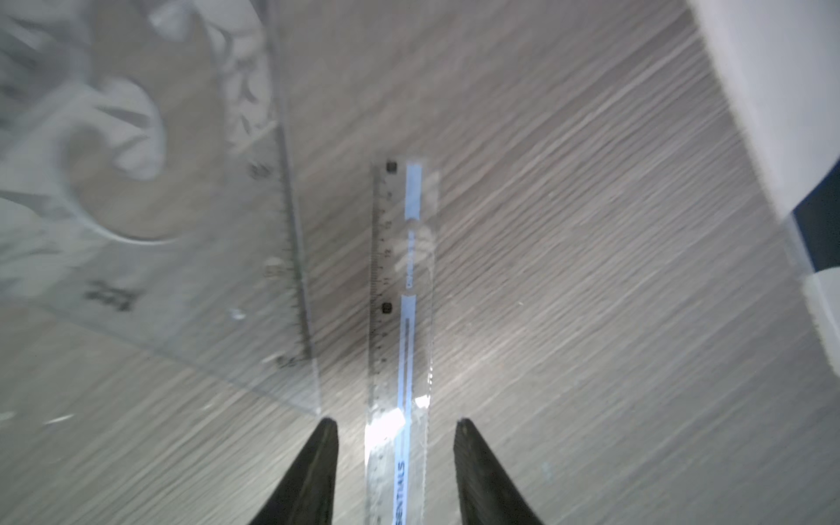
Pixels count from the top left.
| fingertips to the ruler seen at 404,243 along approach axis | 1.6in |
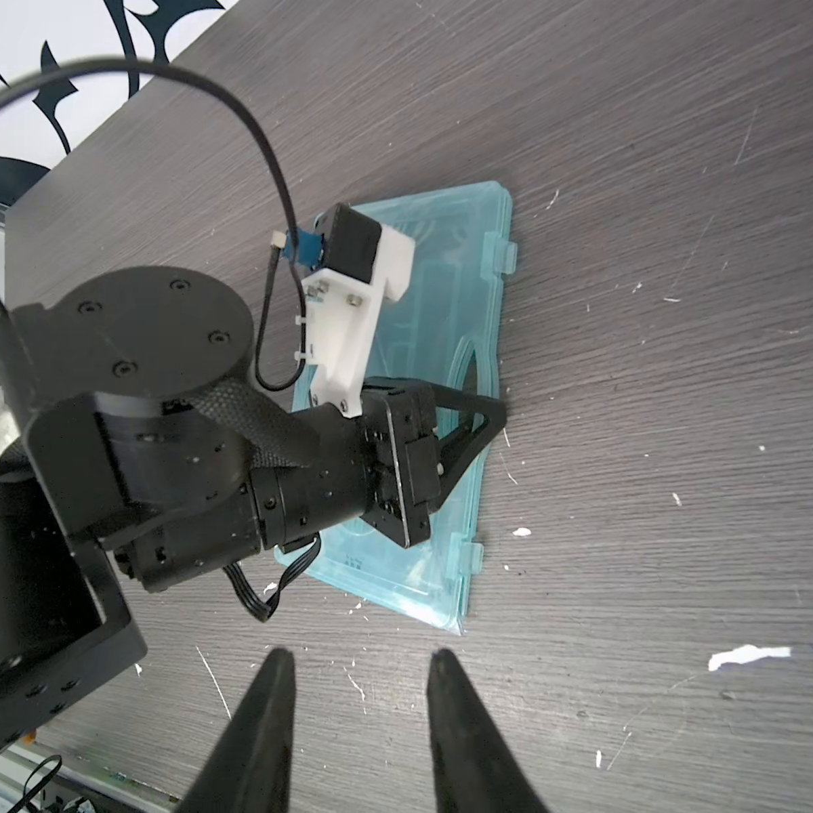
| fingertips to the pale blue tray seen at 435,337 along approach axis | 9.6in |
